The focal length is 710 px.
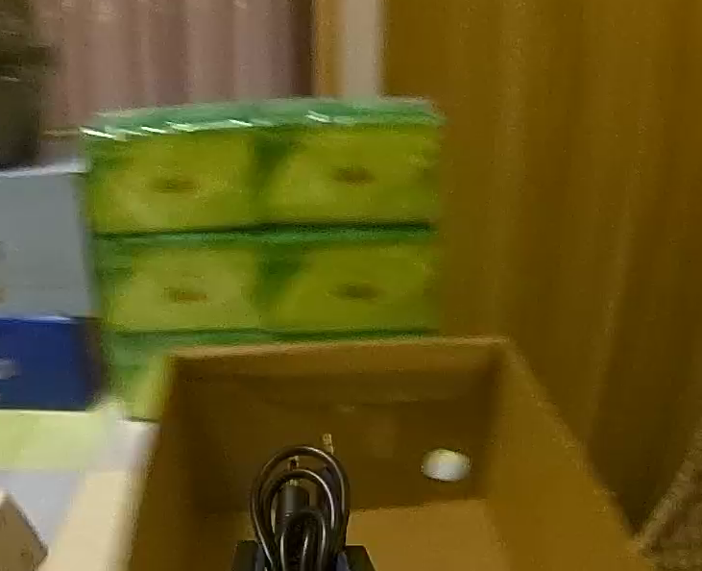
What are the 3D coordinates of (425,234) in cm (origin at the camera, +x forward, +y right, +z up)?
(52.9, 5.5, 3.8)

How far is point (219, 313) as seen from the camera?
550mm

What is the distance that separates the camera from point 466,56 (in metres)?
0.71

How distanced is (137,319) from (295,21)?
3.484 ft

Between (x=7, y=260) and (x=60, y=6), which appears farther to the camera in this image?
(x=60, y=6)

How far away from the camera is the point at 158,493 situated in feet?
1.12

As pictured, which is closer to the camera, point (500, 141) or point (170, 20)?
point (500, 141)

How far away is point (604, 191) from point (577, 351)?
20.2cm

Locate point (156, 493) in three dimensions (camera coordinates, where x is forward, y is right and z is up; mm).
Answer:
(336, -96, -102)

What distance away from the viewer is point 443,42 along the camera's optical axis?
70.1cm

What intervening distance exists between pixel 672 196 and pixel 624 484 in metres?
0.42

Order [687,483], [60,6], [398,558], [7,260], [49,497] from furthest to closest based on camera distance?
[60,6]
[687,483]
[7,260]
[49,497]
[398,558]

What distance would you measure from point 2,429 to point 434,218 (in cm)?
40.3

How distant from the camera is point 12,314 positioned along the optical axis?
0.56 meters

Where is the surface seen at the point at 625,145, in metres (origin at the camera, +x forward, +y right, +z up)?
(0.763, 0.309, 0.164)

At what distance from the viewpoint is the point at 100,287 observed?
1.782ft

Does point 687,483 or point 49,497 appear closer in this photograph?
point 49,497

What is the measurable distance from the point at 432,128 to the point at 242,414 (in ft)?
0.79

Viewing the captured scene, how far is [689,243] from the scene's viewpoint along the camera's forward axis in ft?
2.70

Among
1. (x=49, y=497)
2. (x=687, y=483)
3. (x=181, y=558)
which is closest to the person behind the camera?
(x=181, y=558)

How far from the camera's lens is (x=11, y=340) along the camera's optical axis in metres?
0.57

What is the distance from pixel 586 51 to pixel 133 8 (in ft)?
3.43

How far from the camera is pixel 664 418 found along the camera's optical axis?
0.92 metres
